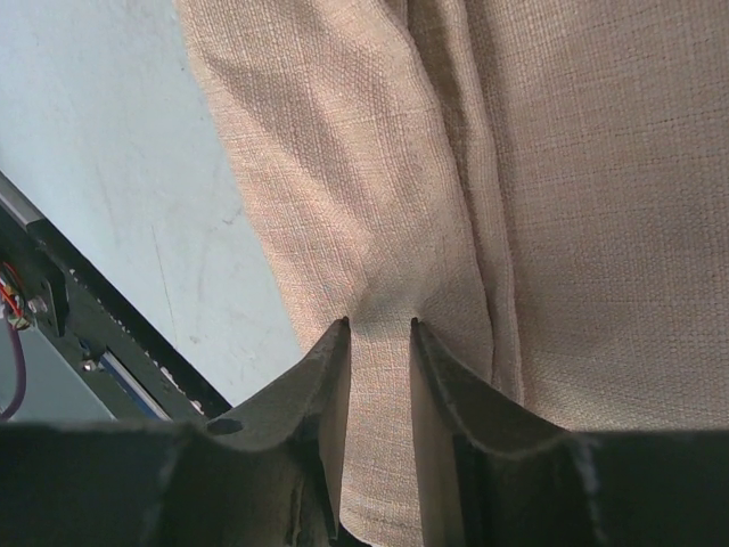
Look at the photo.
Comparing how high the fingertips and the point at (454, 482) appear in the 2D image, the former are higher.
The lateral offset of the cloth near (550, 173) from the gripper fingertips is 0.038 metres right.
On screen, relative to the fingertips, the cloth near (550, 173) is higher.
